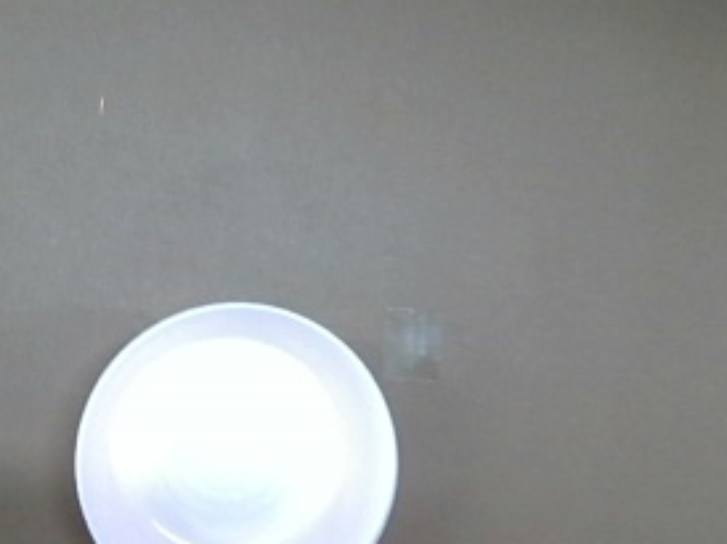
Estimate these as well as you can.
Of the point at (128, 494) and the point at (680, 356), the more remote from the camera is the point at (680, 356).
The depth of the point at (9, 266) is 40.0 cm.
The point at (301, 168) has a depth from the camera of 42.9 cm.
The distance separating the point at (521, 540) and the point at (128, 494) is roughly 16.9 cm.
